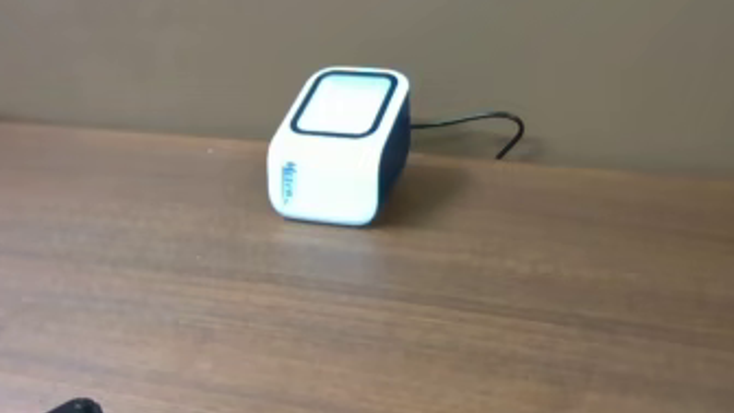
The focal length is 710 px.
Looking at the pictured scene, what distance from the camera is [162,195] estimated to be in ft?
2.004

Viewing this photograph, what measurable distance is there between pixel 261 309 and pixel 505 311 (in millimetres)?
151

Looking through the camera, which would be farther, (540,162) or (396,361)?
(540,162)

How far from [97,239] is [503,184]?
31.5 centimetres

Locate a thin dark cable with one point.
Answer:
(505, 116)

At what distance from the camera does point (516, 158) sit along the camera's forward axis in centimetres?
63.4

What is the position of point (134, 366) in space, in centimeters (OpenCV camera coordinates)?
(-12.7, 8.8, 41.5)

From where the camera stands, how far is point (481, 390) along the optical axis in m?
0.369

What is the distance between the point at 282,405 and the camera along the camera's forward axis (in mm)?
374

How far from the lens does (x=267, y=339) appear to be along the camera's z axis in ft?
1.391

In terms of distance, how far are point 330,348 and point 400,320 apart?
0.046 m

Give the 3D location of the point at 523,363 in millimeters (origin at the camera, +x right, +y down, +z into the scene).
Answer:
(86, 86, 385)

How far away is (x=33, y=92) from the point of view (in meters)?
0.793

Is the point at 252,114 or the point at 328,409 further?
the point at 252,114

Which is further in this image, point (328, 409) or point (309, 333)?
point (309, 333)

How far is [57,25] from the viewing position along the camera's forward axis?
0.742m

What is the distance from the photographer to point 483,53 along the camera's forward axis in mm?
601

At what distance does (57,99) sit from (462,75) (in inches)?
17.40
